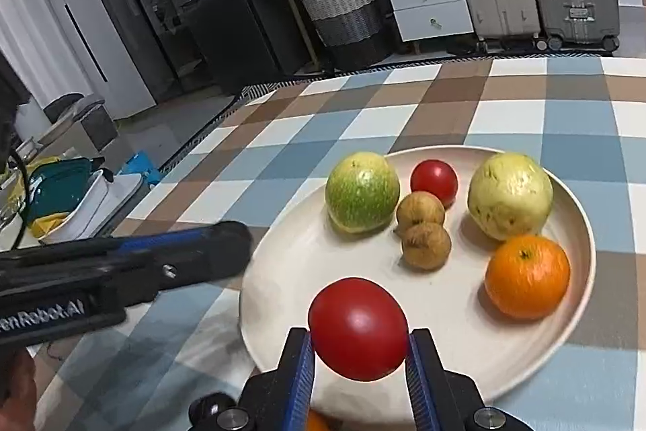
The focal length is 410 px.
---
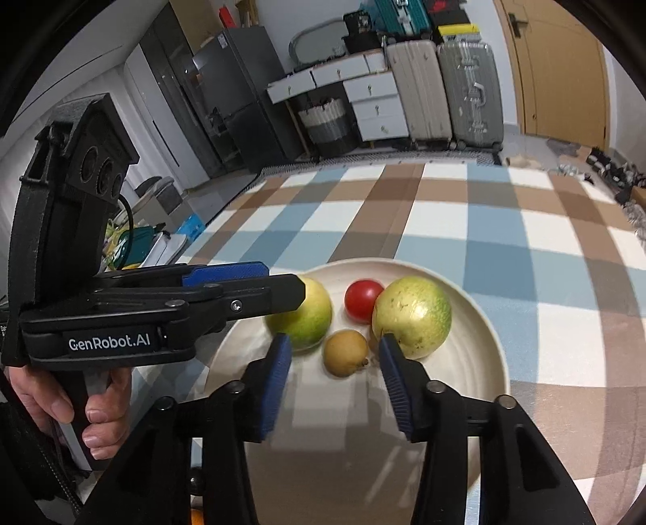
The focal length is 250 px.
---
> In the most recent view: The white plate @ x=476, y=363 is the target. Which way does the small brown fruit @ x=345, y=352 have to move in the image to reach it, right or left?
right
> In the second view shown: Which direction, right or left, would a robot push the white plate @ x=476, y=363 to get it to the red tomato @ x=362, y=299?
left
